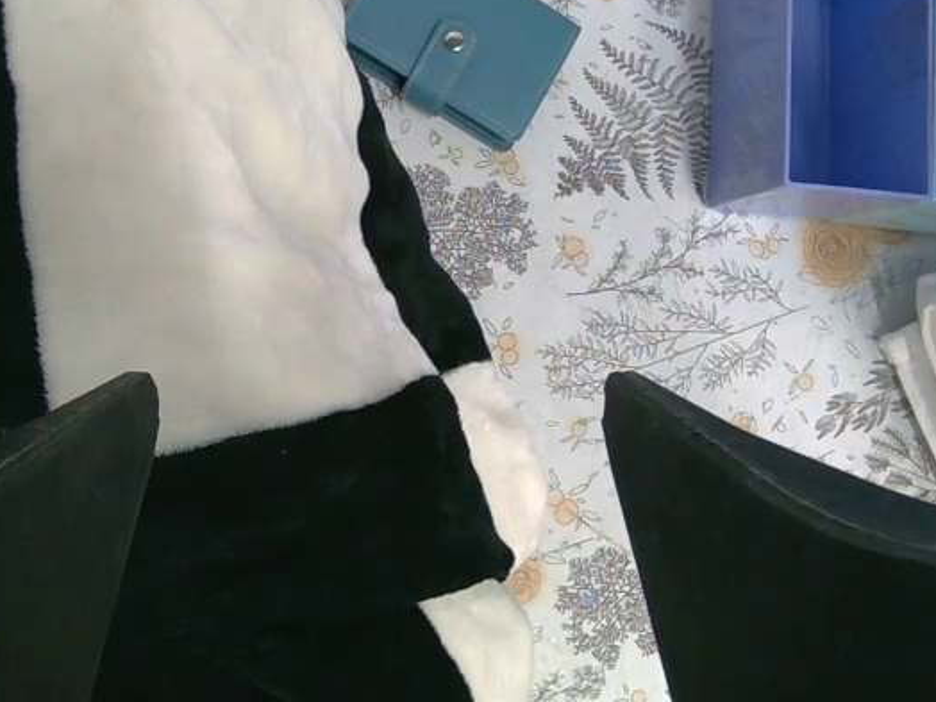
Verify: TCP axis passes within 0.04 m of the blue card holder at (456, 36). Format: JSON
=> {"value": false}
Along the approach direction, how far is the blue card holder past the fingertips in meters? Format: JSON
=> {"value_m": 0.247}
